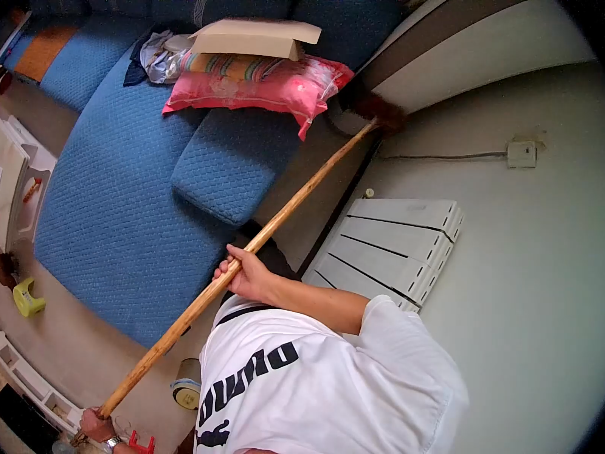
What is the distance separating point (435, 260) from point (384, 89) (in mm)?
759

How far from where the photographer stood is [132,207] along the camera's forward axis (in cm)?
78.5

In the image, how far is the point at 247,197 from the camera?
2.718 feet

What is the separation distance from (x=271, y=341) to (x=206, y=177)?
65.8 centimetres

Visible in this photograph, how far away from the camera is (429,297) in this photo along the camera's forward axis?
51.2 centimetres

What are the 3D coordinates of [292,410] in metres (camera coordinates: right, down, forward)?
(-0.006, 0.183, 0.180)

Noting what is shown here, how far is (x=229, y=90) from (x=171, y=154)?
0.345 m

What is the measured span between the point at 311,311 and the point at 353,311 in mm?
78

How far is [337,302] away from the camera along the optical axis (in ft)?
1.321

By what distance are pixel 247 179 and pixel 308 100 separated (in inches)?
14.00

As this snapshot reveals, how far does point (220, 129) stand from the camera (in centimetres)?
78.2

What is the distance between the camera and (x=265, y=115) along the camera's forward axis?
0.835 m

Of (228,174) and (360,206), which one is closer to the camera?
(228,174)

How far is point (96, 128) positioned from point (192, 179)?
62.7 centimetres

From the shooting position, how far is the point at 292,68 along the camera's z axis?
645 millimetres

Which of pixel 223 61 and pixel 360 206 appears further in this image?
pixel 360 206

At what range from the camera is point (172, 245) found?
32.86 inches

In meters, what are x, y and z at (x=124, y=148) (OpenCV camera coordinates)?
(-0.757, -0.348, 0.742)

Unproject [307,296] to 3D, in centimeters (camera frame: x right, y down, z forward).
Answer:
(0.9, 12.6, 41.5)

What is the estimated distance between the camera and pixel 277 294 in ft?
1.406
